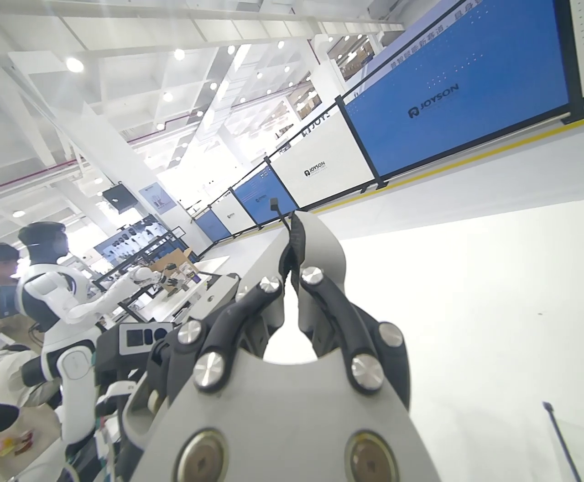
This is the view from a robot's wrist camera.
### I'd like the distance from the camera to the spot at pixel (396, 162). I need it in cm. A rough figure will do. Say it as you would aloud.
two hundred twenty centimetres

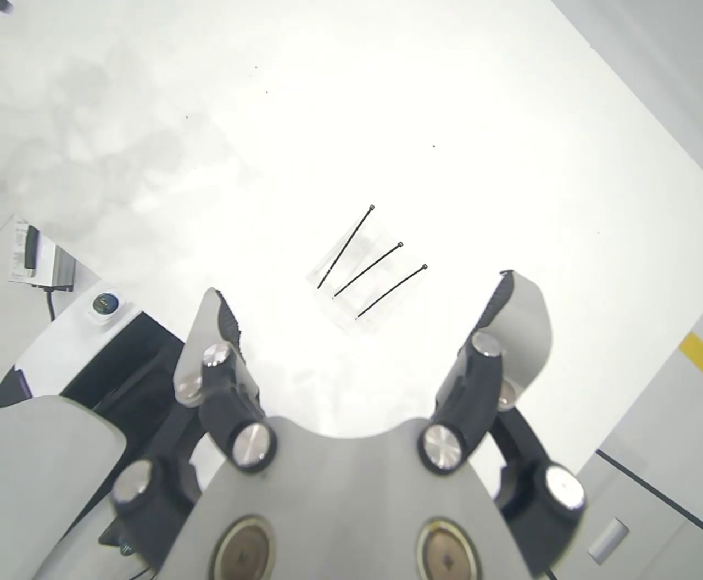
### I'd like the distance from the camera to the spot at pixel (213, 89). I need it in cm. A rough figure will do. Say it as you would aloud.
twenty-seven centimetres

